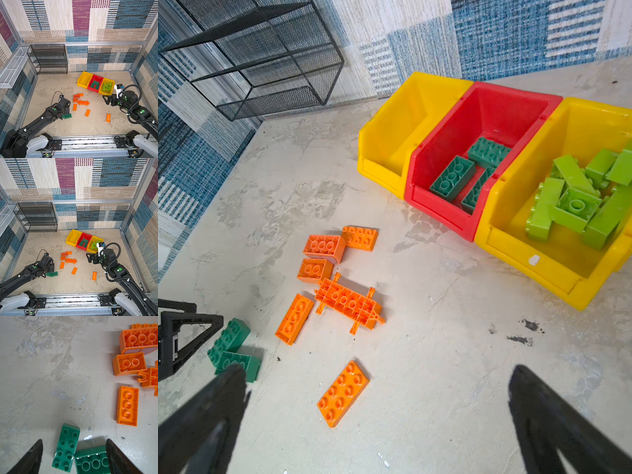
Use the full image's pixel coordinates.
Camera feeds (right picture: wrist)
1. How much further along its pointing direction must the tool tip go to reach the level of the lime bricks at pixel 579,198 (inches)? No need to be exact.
About 8 inches, forward only.
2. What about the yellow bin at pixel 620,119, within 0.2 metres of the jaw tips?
no
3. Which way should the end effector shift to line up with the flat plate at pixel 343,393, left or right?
Confirmed: left.
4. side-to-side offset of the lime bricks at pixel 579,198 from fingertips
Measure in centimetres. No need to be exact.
Best guess: 22 centimetres right.
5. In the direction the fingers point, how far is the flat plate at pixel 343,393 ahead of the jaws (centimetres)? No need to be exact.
14 centimetres ahead.
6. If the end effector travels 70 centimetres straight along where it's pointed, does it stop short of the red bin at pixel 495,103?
no
